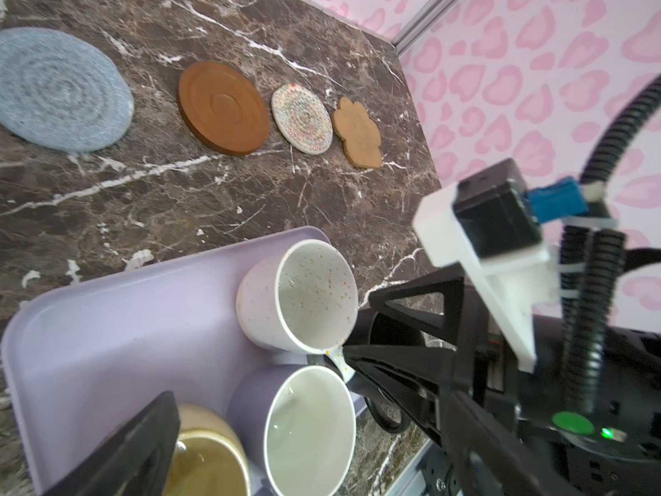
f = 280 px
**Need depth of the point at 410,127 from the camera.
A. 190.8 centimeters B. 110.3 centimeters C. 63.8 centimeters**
C

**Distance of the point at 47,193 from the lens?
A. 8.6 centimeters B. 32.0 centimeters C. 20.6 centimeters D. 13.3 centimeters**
C

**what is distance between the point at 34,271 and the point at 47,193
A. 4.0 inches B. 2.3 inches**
B

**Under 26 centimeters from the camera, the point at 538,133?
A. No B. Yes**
A

